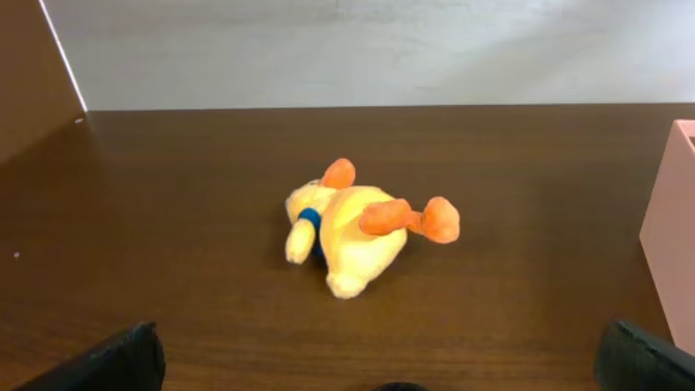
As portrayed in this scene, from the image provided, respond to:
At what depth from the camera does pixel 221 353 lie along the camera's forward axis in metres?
0.309

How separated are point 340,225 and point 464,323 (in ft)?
0.350

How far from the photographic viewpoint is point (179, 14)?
1.990 feet

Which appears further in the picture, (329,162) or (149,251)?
(329,162)

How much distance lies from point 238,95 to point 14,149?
0.285 meters

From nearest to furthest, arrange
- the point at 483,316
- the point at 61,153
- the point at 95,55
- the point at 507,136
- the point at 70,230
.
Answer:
the point at 483,316 < the point at 70,230 < the point at 507,136 < the point at 61,153 < the point at 95,55

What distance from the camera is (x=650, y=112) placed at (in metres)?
0.525

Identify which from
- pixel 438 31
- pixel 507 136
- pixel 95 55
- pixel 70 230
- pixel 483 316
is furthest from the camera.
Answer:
pixel 95 55

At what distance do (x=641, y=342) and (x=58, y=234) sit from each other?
49.1 cm

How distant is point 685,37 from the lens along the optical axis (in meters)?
0.497

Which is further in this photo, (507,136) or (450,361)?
(507,136)

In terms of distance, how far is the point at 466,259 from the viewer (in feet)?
1.159

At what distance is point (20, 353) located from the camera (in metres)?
0.331

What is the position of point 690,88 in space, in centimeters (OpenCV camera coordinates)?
(42.2, -13.1, 52.7)

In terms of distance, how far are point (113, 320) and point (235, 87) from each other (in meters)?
0.386

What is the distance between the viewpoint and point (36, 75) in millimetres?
637

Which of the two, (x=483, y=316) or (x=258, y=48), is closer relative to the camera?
(x=483, y=316)

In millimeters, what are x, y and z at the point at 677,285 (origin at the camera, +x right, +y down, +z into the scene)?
(205, 56, 270)

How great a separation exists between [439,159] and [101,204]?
13.83 inches

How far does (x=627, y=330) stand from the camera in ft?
0.269

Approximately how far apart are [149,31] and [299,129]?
24.8 centimetres

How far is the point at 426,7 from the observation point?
1.768ft

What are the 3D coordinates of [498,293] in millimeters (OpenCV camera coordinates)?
(108, 70, 321)
